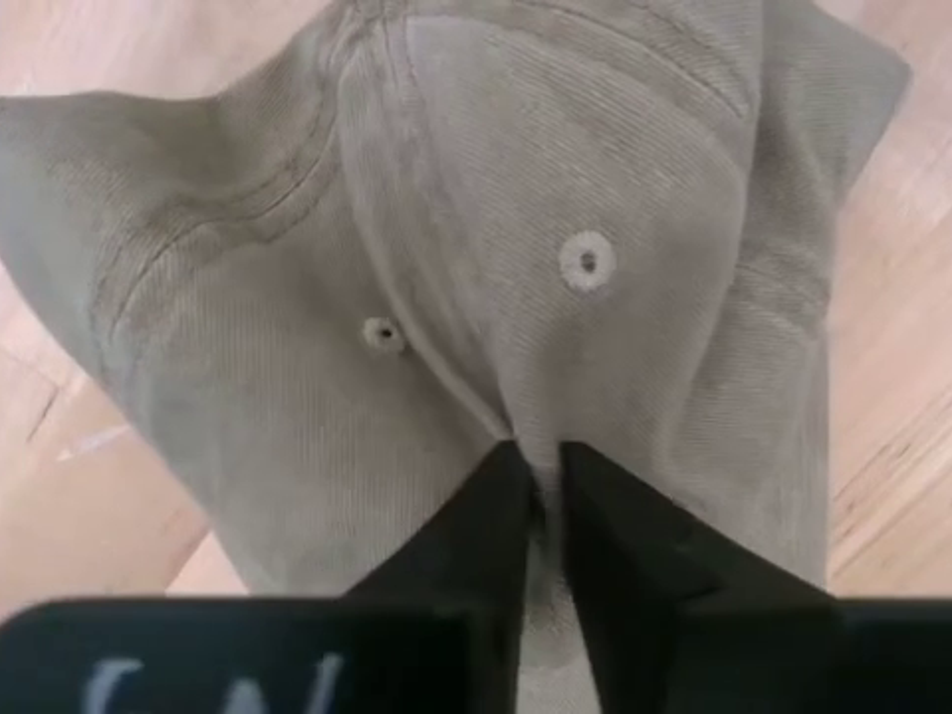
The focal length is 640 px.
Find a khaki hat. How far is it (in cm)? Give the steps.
Location: (427, 250)
Edges: (26, 297), (828, 297)
Size in pixels = 828 - 26 = 802 px
Physical size ≈ 15.5 cm
Depth = focal length · physical size / size in pixels = 640 · 15.5 / 802 = 12.4 cm
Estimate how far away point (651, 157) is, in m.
0.109
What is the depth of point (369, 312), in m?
0.126
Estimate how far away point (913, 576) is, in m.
0.175
